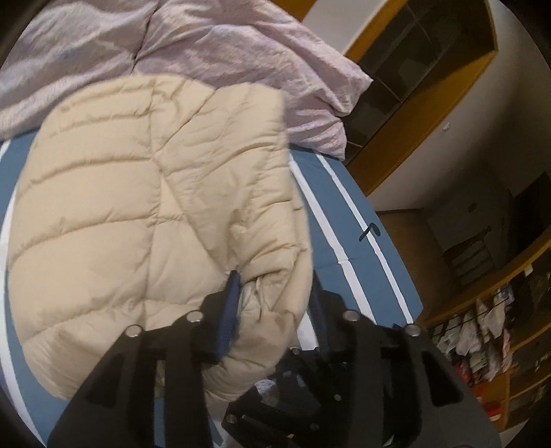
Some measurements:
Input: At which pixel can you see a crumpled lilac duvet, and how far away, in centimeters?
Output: 206,52, 26.6 centimetres
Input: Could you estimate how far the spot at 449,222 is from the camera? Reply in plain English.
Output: It's roughly 307.5 centimetres from the lens.
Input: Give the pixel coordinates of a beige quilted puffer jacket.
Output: 137,207
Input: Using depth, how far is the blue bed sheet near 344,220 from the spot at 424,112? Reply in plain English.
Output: Straight line: 129.1 centimetres.
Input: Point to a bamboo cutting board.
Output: There isn't a bamboo cutting board in this view.
